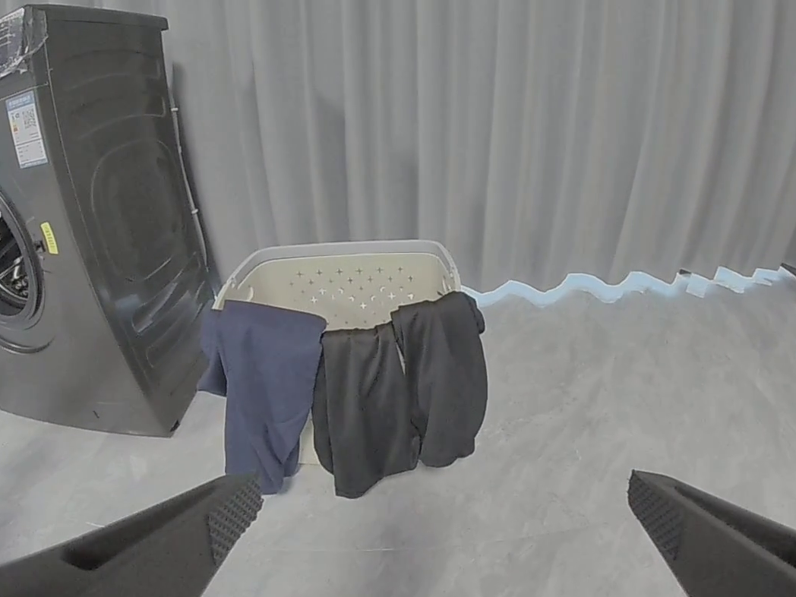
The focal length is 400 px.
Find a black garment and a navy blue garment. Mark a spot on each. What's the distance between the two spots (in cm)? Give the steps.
Black garment: pixel (436, 333), depth ≈ 53.3 cm
Navy blue garment: pixel (263, 352), depth ≈ 51.7 cm
Offset in the image plane ≈ 23.9 cm
Depth offset = 53.3 − 51.7 = 1.6 cm
Straight-line distance = √(offset in the image plane² + depth offset²) = √(23.9² + 1.6²) = 24.0 cm
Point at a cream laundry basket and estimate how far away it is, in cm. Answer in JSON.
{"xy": [355, 284], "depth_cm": 78.9}
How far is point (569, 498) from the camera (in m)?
0.637
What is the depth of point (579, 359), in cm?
98.4
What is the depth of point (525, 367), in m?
0.963
